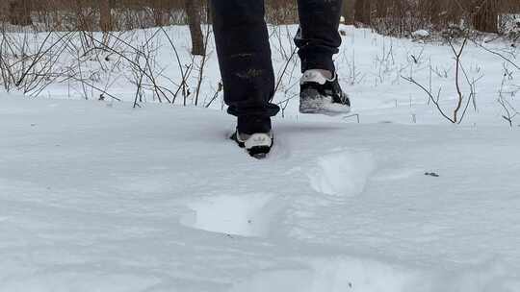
Q1. I need the width of the black and white boot at 322,94. Answer in feet. Number only.
A1. 0.4

Q2. What is the distance between the camera and the black and white boot at 322,94 in feet? Number only.
A2. 7.3

